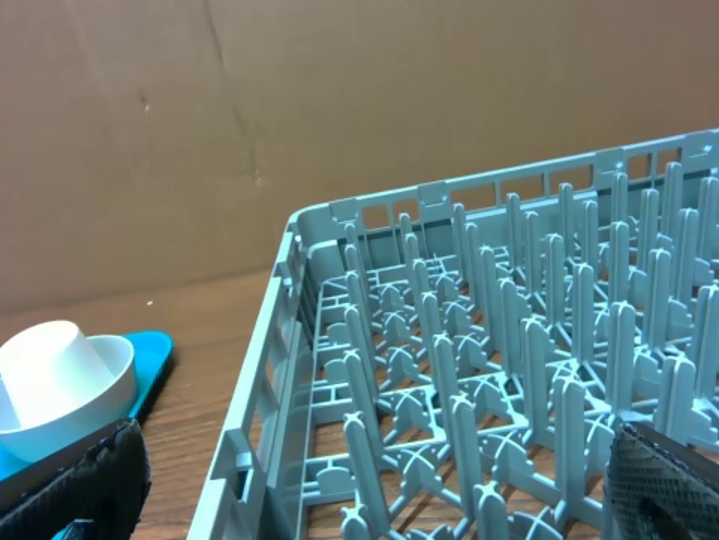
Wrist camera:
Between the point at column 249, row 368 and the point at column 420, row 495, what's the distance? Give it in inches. roughly 5.0 inches
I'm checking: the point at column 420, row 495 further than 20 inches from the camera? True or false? false
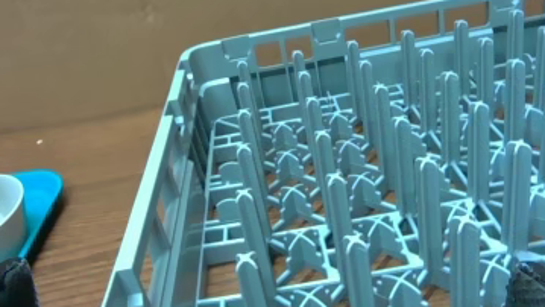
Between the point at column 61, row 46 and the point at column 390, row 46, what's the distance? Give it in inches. roughly 15.7 inches
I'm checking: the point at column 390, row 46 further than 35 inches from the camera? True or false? false
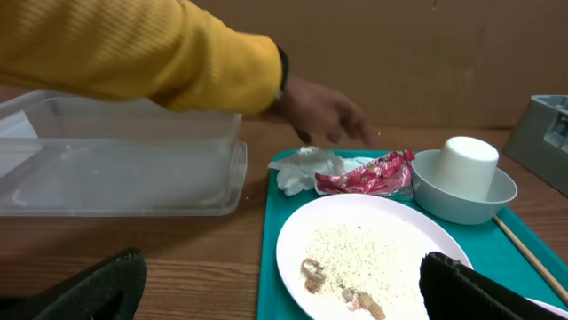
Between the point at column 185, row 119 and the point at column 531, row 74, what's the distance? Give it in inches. roughly 25.9 inches
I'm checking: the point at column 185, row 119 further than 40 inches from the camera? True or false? false
